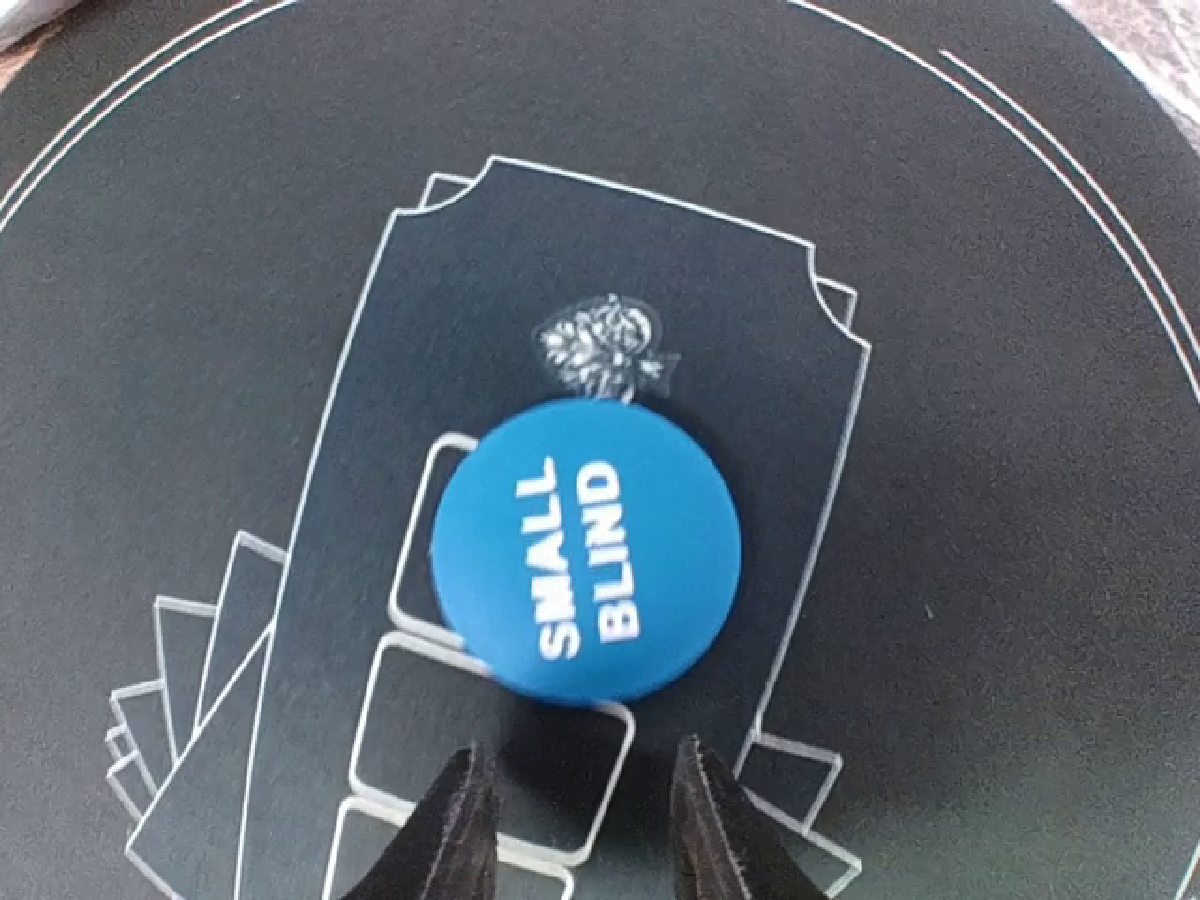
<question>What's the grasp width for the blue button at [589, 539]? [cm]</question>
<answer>4.9 centimeters</answer>
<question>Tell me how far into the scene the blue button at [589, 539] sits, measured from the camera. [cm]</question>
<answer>9.8 centimeters</answer>
